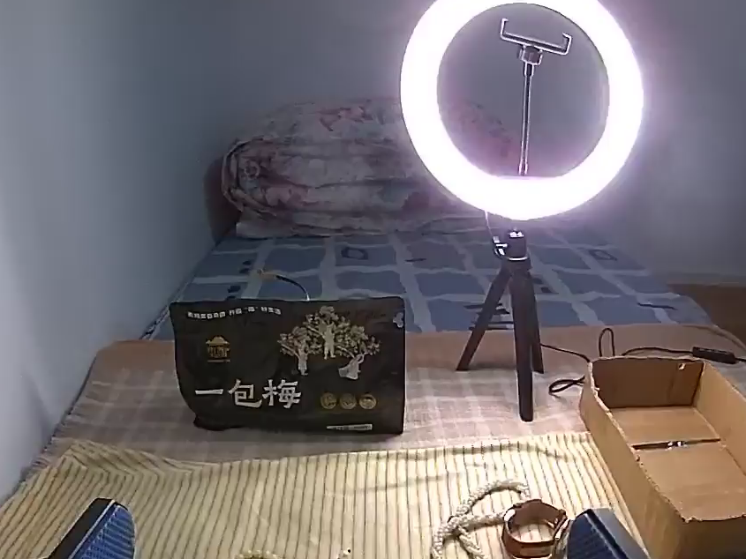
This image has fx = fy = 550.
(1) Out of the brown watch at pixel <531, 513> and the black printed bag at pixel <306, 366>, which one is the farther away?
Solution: The black printed bag is the more distant one.
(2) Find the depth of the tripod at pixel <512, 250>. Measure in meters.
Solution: Looks like 0.566 m.
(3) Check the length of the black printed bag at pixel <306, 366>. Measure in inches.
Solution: close to 9.3 in
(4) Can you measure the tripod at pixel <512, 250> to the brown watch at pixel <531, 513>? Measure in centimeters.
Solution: Around 28.2 cm.
